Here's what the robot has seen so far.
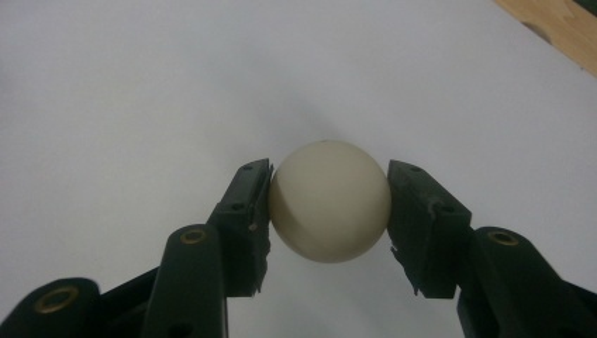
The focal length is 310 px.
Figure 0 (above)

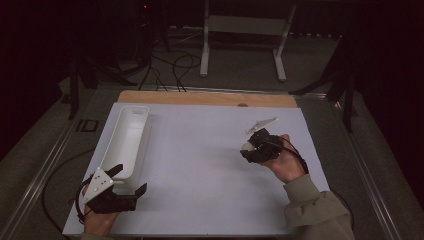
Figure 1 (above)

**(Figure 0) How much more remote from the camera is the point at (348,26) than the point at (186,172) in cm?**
5.0 centimetres

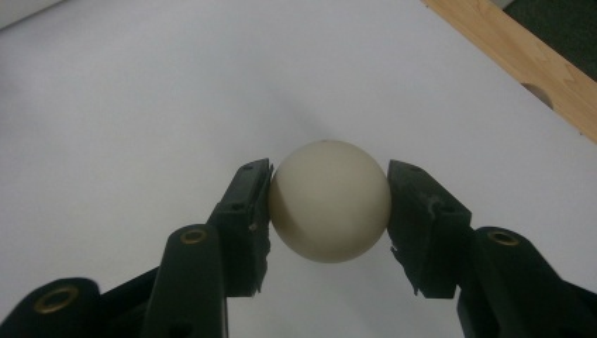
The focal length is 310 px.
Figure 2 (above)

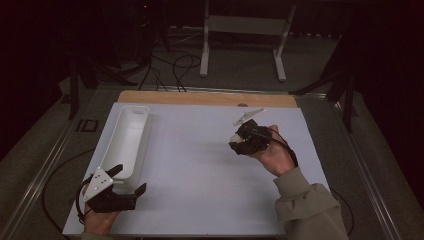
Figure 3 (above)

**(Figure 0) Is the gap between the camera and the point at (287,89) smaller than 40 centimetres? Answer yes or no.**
Yes

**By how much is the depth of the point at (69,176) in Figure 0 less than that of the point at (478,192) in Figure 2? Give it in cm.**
5.1 centimetres

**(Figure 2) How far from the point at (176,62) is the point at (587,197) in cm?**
39.3 centimetres

